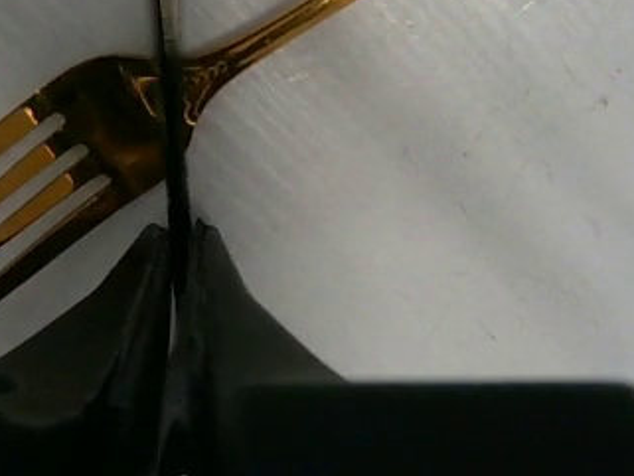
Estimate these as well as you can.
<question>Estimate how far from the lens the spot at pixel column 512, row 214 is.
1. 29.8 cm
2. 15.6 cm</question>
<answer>2</answer>
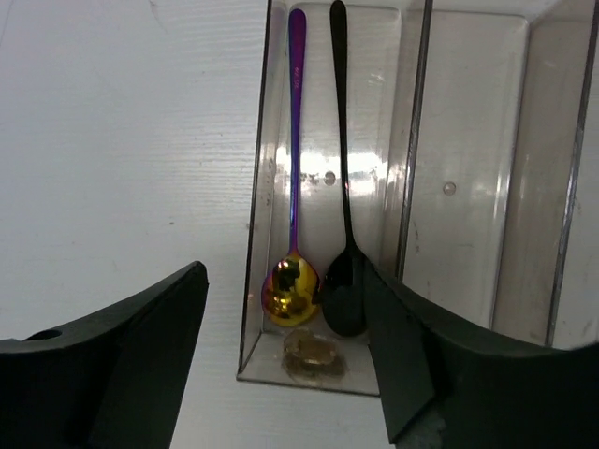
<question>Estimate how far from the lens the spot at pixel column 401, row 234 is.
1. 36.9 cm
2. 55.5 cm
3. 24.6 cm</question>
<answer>3</answer>
